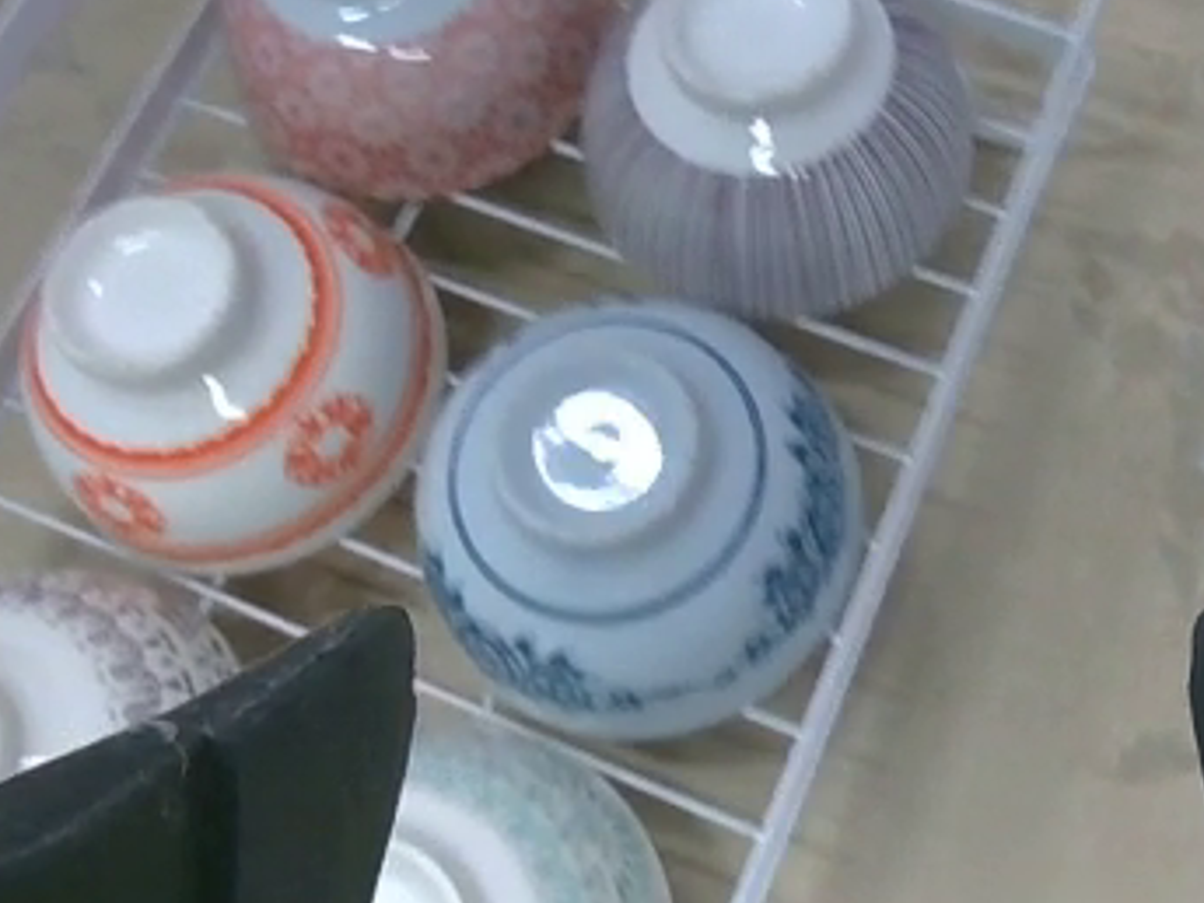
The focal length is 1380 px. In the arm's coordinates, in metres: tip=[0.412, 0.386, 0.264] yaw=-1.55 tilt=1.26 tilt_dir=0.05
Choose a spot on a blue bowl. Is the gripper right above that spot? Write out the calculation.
Blue bowl: at (642, 505)
Where the gripper would land: (871, 862)
Gap right in the image ≈ -0.047 m
Gap up in the image ≈ 0.067 m
Image right, in the arm's axes = (cos(yaw), sin(yaw)) = (cos(-1.55), sin(-1.55)) = (0.021, -1.000)
Image up, in the arm's axes = (-sin(yaw), cos(yaw)) = (1.000, 0.021)
Move = gap right * image right + gap up * image up = -0.047 * (0.021, -1.000) + 0.067 * (1.000, 0.021) = (0.066, 0.048) m
Goal = tip + move = (0.412, 0.386) + (0.066, 0.048) = (0.478, 0.434) m
Length of the move = sqrt(0.066^2 + 0.048^2) = 0.082 m
Lined up (within 0.02 m)? 0.082 >= 0.02, so no
